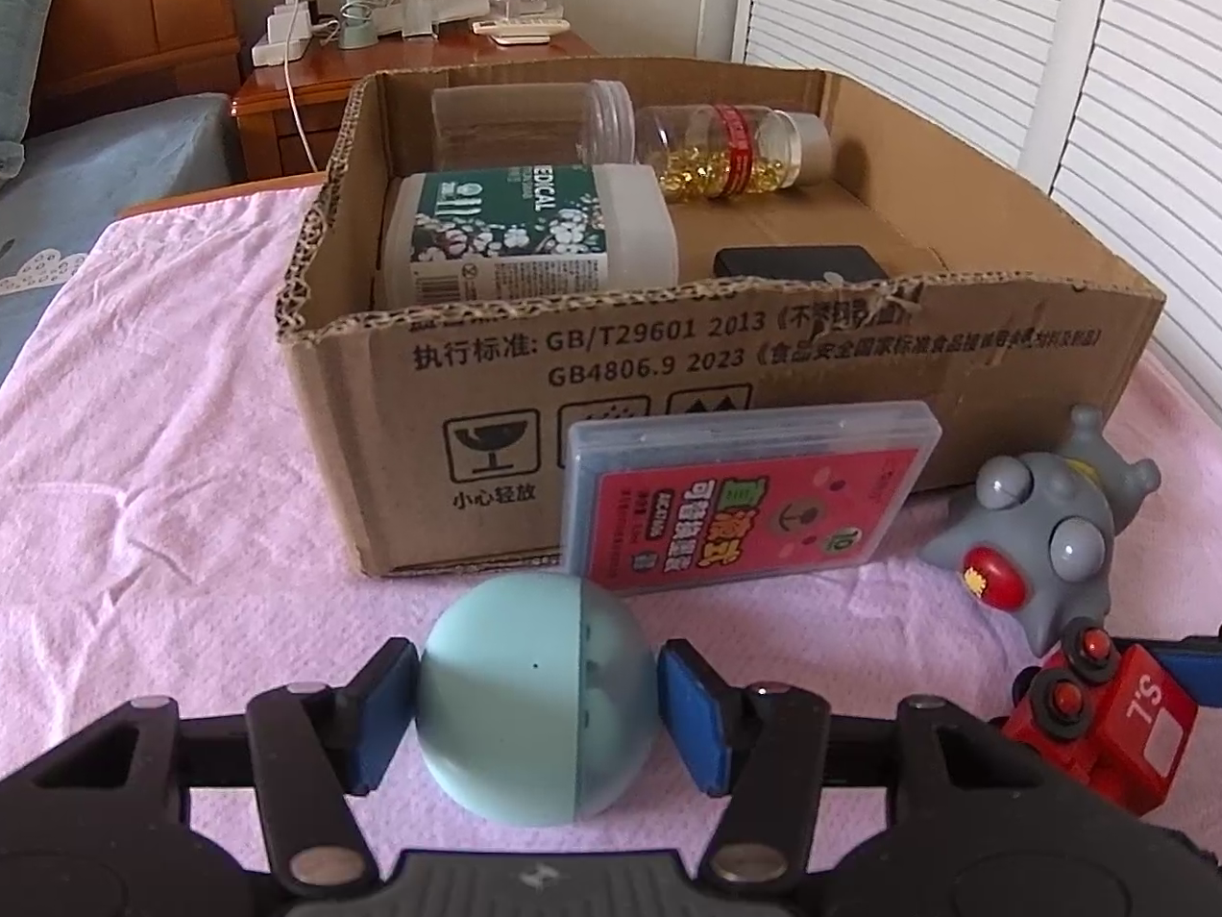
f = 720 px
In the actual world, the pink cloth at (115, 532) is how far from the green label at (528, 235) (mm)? Approx. 153 millimetres
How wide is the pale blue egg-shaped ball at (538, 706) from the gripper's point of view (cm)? Approx. 5 centimetres
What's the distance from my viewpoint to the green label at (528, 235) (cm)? Approx. 19 centimetres
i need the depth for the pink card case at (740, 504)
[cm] Approx. 16 centimetres
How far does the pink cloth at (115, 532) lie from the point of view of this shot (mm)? Approx. 193 millimetres
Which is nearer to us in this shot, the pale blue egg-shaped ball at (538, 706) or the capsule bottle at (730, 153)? The pale blue egg-shaped ball
